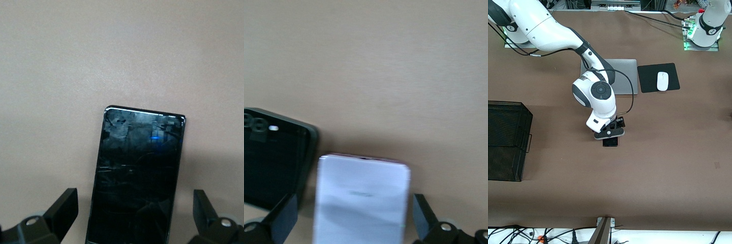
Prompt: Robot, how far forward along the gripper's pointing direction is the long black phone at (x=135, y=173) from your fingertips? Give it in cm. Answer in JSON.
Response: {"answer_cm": 0.6}

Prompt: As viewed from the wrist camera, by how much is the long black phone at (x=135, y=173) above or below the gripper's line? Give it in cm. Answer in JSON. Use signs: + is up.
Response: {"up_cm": 1.6}

